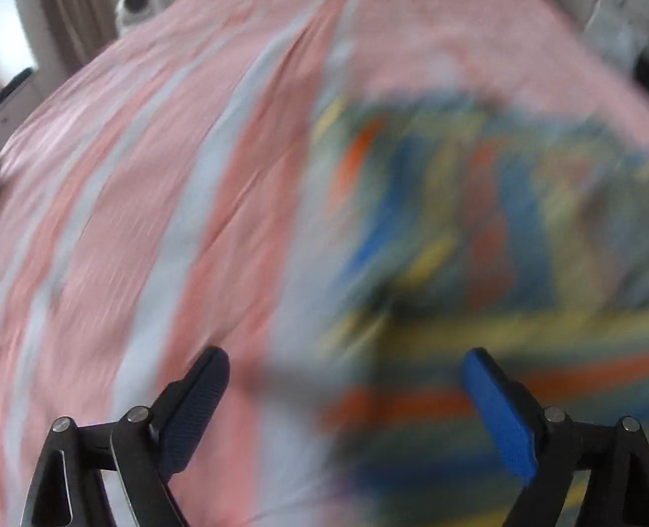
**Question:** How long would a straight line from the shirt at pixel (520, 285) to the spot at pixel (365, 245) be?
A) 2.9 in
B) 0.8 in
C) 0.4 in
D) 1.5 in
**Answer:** A)

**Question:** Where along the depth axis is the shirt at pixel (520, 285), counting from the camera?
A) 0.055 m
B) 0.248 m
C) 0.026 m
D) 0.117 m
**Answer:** D)

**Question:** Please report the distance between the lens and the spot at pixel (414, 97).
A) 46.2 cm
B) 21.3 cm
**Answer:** B)

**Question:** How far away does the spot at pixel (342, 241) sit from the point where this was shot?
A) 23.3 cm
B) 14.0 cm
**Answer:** B)

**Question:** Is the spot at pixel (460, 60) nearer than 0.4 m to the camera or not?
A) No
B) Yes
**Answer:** B)

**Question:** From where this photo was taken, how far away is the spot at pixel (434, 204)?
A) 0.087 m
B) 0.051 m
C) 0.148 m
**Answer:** C)

